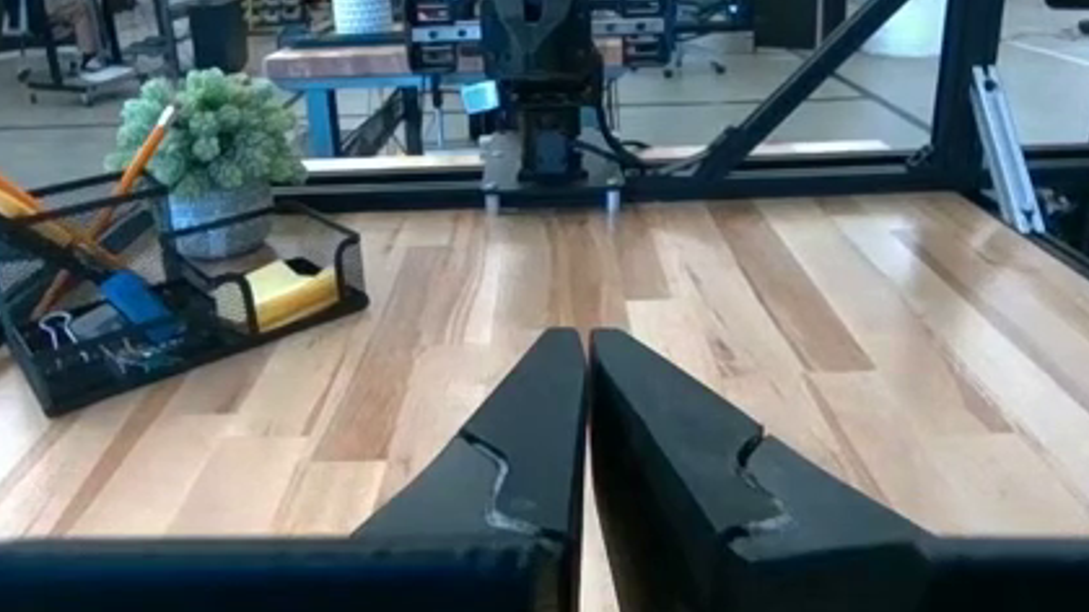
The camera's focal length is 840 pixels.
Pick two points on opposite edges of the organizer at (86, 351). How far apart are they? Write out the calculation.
Physical span ≈ 12.3 cm
Edge pixels: (149, 186), (205, 362)
Span in the image = √((205 − 149)² + (362 − 186)²) = 185 px
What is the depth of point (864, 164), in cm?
80.6
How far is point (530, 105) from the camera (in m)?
0.758
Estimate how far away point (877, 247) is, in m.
0.649
